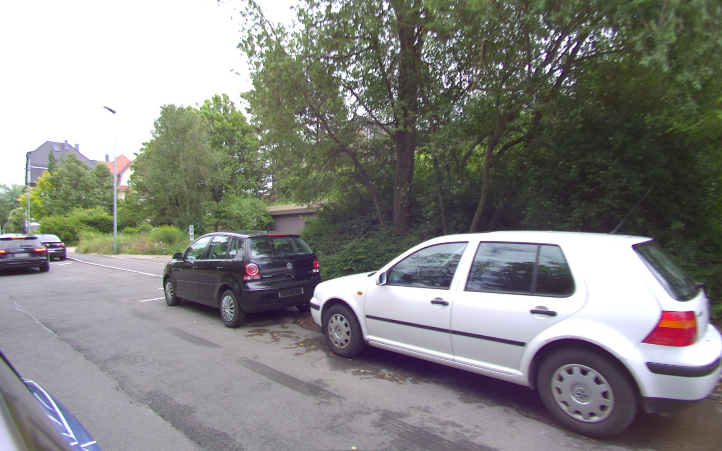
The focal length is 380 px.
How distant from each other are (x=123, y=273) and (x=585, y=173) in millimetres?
14008

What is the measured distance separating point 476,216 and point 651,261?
5021mm

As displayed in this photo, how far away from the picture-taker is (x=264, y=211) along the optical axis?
88.8ft

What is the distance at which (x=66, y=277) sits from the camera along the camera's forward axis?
39.1 feet

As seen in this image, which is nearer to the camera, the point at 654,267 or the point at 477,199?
the point at 654,267

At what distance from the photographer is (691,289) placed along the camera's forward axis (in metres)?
2.43

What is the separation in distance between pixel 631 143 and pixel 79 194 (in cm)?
5644

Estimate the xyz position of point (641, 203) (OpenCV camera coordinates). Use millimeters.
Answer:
(4153, -291, 5451)

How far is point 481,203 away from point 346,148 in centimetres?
410

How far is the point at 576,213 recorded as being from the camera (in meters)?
5.85

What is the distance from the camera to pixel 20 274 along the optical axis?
13221mm

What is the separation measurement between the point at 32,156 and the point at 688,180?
82.6 m

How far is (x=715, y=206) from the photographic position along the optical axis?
596cm

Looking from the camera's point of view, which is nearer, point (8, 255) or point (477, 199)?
point (477, 199)

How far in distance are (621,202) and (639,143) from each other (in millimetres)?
1033

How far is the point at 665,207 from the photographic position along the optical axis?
5.60 m

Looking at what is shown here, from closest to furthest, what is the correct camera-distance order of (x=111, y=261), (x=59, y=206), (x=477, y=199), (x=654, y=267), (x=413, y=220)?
(x=654, y=267) < (x=477, y=199) < (x=413, y=220) < (x=111, y=261) < (x=59, y=206)

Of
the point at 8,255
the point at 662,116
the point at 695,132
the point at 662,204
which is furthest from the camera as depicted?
the point at 8,255

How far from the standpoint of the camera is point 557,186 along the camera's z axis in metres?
6.64

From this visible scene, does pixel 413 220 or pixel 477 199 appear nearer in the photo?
pixel 477 199

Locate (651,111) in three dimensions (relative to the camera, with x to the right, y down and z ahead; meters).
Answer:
(3.95, -1.46, 4.99)

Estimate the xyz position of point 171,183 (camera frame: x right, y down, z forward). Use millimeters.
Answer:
(-11471, -2459, 23408)

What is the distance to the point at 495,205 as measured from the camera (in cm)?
813
